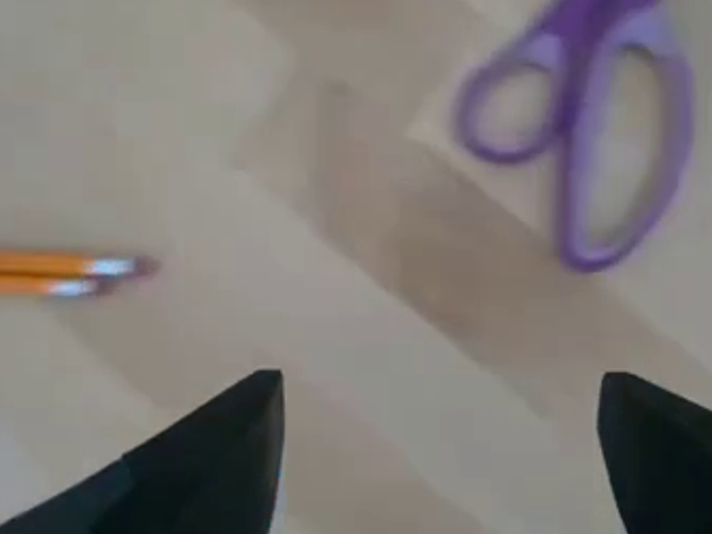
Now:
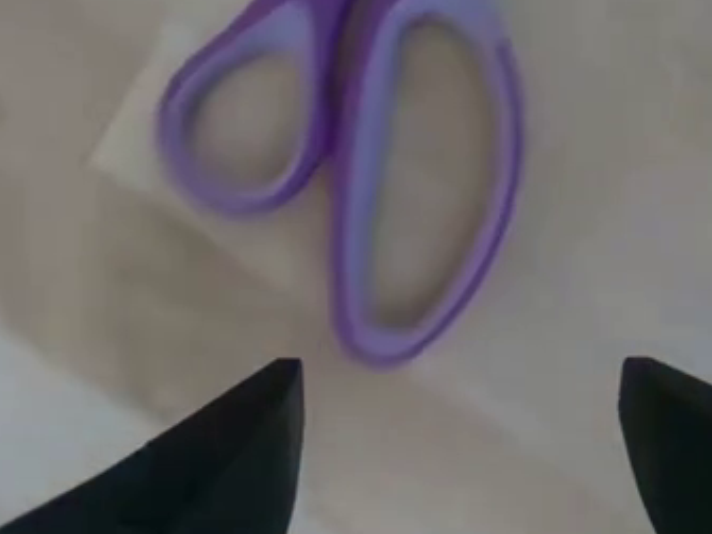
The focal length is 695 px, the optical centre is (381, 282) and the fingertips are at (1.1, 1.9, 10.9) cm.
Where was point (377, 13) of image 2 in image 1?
[601, 40]
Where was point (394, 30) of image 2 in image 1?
[609, 52]
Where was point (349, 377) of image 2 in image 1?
[563, 282]
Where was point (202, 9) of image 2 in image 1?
[487, 40]
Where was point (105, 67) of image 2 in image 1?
[423, 72]
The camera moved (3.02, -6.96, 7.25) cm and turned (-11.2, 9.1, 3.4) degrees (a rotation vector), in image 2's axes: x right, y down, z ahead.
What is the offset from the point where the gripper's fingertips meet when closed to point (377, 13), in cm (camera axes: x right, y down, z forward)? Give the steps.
In image 1: (601, 40)
Lens distortion: small
With the camera's turn undone = (601, 40) rotated by (11.2, -9.1, -3.4) degrees = (479, -124)
Disparity in y = -124 - 13 = -137 px
Pixels from centre = -124 - 282 = -406 px
Depth = (focal length * move down - pixels from centre * move ahead) / disparity = (695 * (-6.96) - (-406) * 7.25) / (-137) = (-4837.2 - (-2943.5)) / (-137) = -1893.7 / (-137) = 13.8 cm
Right of the camera = (x - centre x) * depth / focal length = (377 - 381) * 13.8 / 695 = -0.1 cm
Down from the camera = (y - centre y) * depth / focal length = (13 - 282) * 13.8 / 695 = -5.3 cm
From the fingertips = (right, down, depth) - fingertips = (-0.1, -5.3, 13.8) - (1.1, 1.9, 10.9) = (-1.2, -7.2, 2.9) cm
Would closing now pinch that exact spot? no
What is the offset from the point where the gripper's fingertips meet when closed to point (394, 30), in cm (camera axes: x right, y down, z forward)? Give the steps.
In image 1: (609, 52)
Lens distortion: small
With the camera's turn undone = (609, 52) rotated by (11.2, -9.1, -3.4) degrees = (488, -110)
Disparity in y = -110 - 30 = -140 px
Pixels from centre = -110 - 282 = -392 px
Depth = (focal length * move down - pixels from centre * move ahead) / disparity = (695 * (-6.96) - (-392) * 7.25) / (-140) = (-4837.2 - (-2842)) / (-140) = -1995.2 / (-140) = 14.3 cm
Right of the camera = (x - centre x) * depth / focal length = (394 - 381) * 14.3 / 695 = 0.3 cm
Down from the camera = (y - centre y) * depth / focal length = (30 - 282) * 14.3 / 695 = -5.2 cm
From the fingertips = (right, down, depth) - fingertips = (0.3, -5.2, 14.3) - (1.1, 1.9, 10.9) = (-0.8, -7.1, 3.4) cm
Would closing now pinch that exact spot? no
